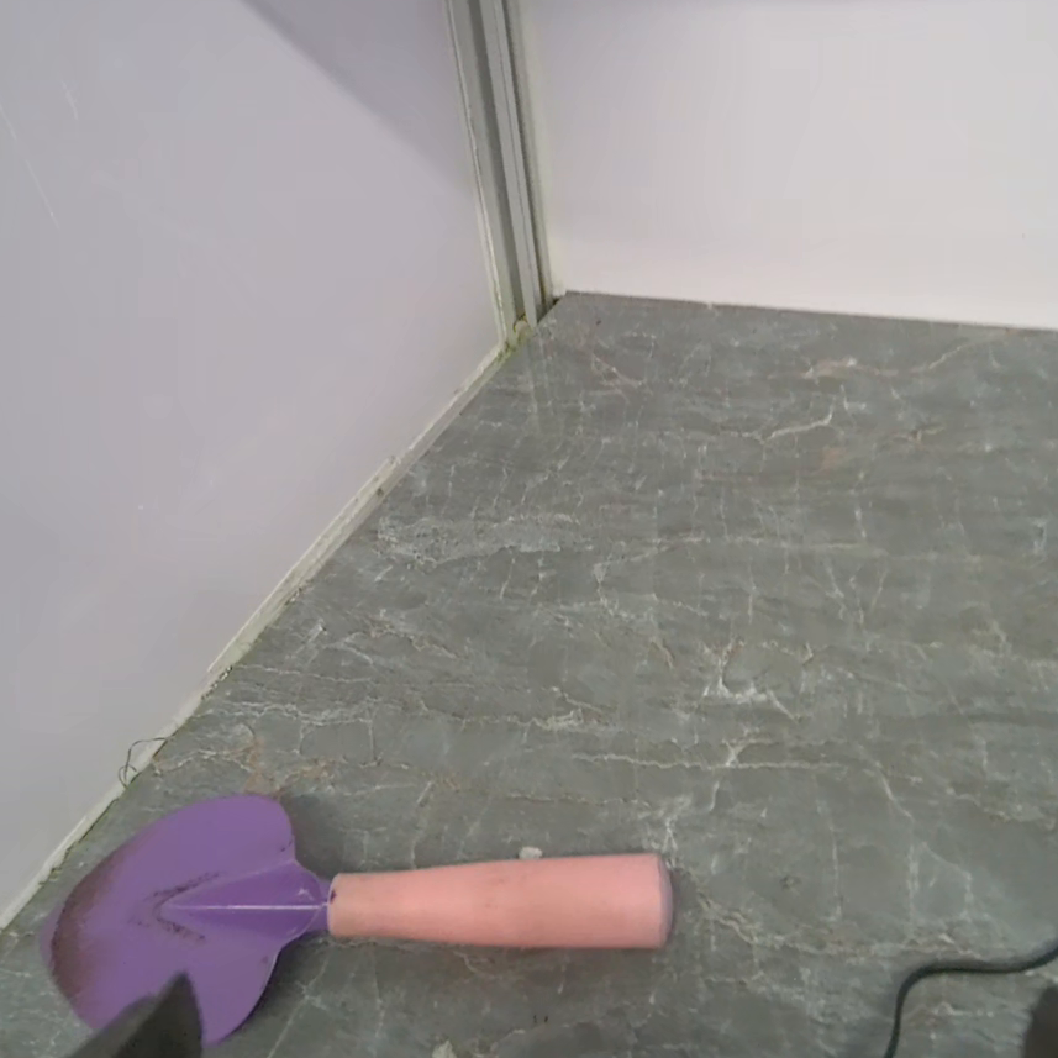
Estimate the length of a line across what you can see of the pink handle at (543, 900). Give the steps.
True size ≈ 10.1 cm
Edge pixels: (330, 900), (670, 900)
Size in the image = 670 - 330 = 340 px
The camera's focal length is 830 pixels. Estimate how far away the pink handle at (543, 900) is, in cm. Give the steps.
Distance = focal length × true size / size in the image = 830 × 10.1 / 340 = 24.7 cm
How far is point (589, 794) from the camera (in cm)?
30.1
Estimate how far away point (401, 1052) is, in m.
0.245
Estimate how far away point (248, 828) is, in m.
0.270
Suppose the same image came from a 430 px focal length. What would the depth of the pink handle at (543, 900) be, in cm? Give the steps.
Distance = focal length × true size / size in the image = 430 × 10.1 / 340 = 12.8 cm
